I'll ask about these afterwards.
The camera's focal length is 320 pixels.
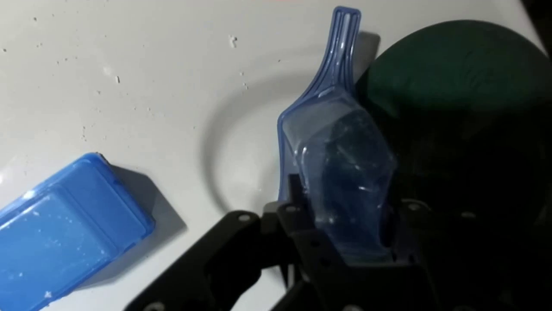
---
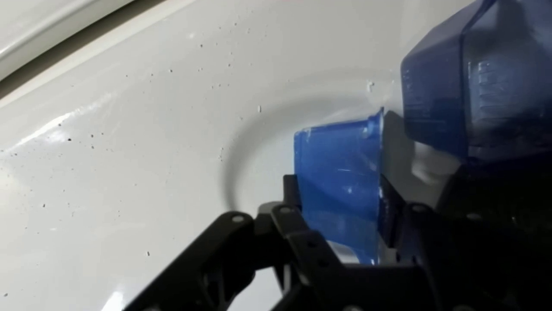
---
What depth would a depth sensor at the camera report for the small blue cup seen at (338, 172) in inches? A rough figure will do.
~6 inches

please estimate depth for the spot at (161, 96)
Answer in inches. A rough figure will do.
~8 inches

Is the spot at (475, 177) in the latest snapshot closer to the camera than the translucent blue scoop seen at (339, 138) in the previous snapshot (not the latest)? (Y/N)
N

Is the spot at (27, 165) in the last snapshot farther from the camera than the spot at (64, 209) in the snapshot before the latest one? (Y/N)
Y

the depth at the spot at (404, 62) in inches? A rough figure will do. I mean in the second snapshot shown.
~8 inches

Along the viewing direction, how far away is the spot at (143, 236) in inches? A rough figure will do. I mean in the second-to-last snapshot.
~7 inches

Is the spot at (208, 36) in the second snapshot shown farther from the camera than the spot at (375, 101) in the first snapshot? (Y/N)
N

